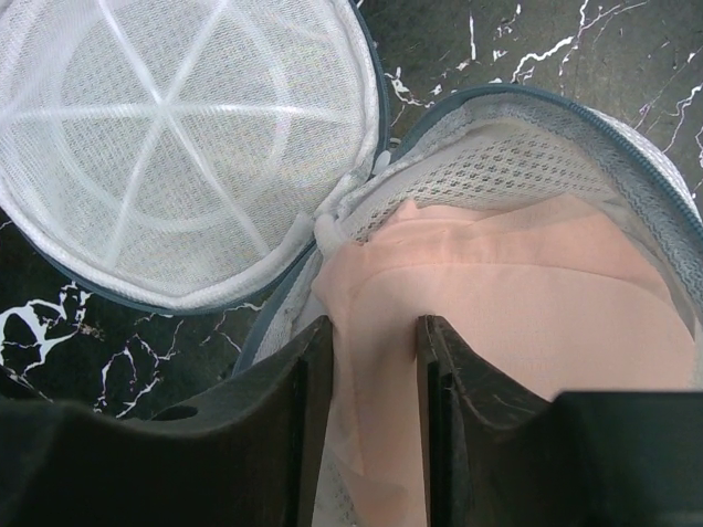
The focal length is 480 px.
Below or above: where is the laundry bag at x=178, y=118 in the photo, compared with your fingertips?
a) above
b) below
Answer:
a) above
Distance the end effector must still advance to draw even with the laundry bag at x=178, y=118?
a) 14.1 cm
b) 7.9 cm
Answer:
b) 7.9 cm
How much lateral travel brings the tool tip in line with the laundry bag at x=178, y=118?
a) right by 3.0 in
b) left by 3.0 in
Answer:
b) left by 3.0 in
